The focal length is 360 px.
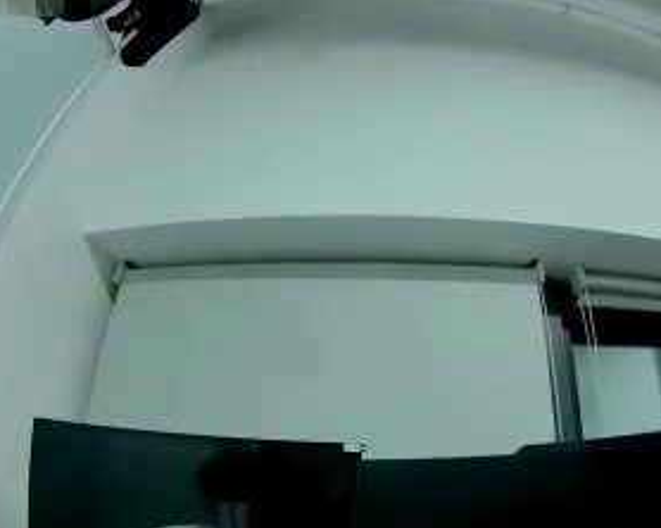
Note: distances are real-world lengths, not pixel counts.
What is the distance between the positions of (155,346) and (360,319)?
1.863ft

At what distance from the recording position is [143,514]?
1.415ft

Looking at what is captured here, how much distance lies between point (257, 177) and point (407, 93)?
0.577 m

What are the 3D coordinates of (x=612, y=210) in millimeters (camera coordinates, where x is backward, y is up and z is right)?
(-830, 192, 753)

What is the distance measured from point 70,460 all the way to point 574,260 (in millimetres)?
1246

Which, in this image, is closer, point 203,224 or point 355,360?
point 355,360

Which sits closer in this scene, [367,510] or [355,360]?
[367,510]

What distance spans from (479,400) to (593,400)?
16.71 inches

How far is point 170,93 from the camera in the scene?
1436 mm

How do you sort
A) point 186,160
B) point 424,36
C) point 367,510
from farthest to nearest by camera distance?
1. point 424,36
2. point 186,160
3. point 367,510

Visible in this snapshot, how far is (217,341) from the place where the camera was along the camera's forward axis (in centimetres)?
93.1

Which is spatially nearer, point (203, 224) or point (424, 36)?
point (203, 224)

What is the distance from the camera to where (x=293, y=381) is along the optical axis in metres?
0.838

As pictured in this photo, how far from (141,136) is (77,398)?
0.895m

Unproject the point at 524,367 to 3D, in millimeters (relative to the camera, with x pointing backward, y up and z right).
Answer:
(-772, -237, 475)

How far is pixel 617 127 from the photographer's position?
104.8 centimetres

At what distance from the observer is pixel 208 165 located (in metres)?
1.106

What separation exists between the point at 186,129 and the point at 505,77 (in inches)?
44.35

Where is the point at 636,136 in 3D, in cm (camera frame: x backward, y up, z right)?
(-101.7, 52.2, 102.6)

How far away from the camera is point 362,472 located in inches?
13.63

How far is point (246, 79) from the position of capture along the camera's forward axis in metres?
1.387

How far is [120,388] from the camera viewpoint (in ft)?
2.965

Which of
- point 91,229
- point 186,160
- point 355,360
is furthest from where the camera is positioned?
point 186,160
